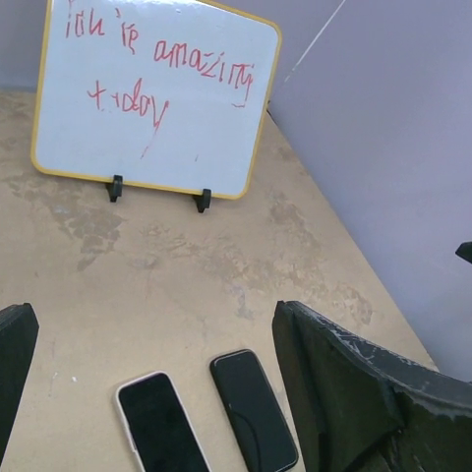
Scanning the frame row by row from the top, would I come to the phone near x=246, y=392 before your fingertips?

No

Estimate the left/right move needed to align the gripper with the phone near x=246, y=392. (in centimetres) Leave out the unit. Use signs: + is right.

+9.6

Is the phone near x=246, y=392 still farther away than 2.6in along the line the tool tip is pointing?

Yes

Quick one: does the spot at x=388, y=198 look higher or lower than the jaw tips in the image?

Higher

